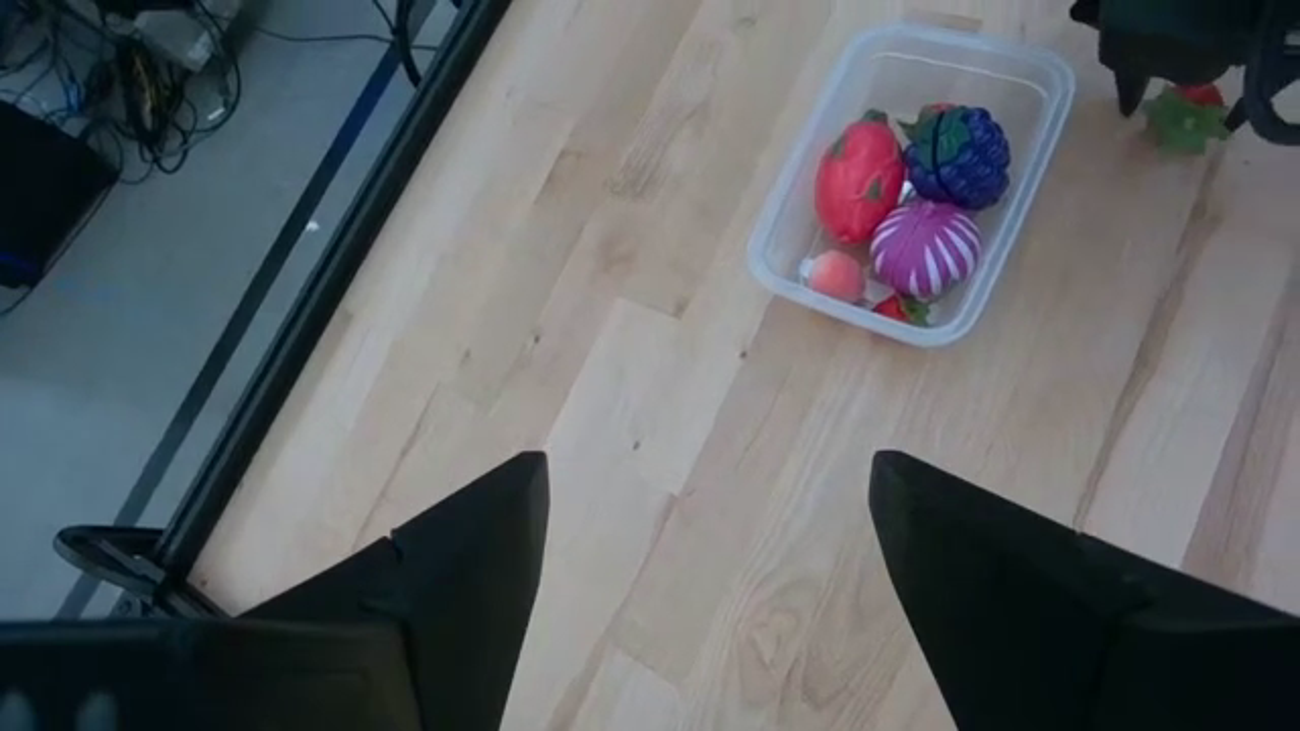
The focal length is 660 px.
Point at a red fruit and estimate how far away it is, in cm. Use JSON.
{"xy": [858, 179], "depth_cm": 35.1}
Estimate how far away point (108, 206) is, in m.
2.001
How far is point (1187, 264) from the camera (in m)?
0.338
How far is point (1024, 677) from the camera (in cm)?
7.0
